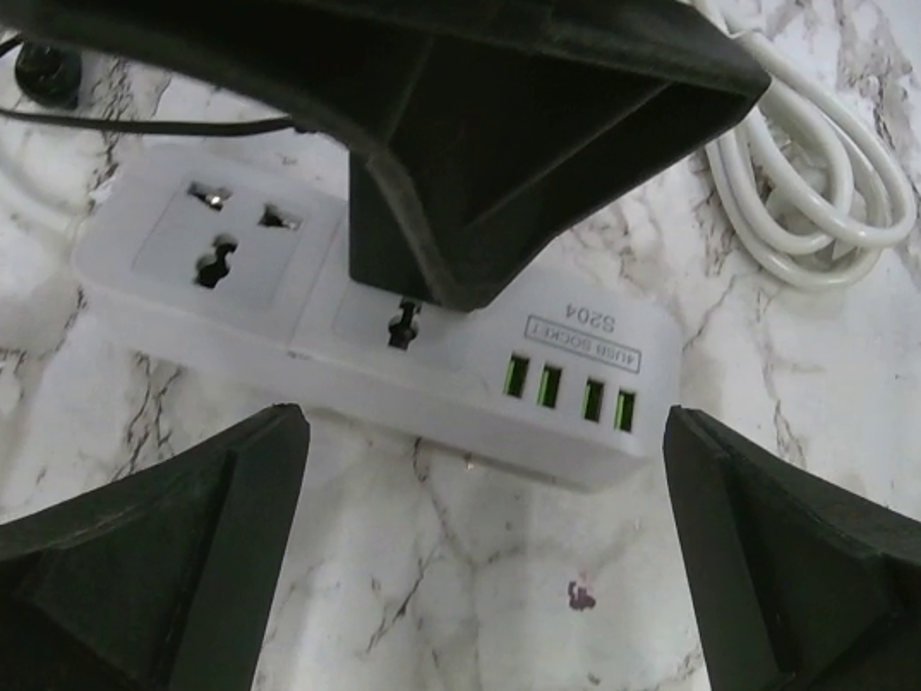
**Question:** Answer true or false: the black plug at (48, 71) is to the left of the white power strip.
**Answer:** true

**Question:** Turn the image a quarter turn anticlockwise: which of the white power strip or the black plug is then nearer the right-hand edge?
**Answer:** the white power strip

**Question:** To drag the black plug toward the middle of the image, which side of it do you hold, left or right?
**Answer:** right

**Question:** Once the photo is flipped top to bottom, which side of the frame holds the white power strip, right or left?
**Answer:** left

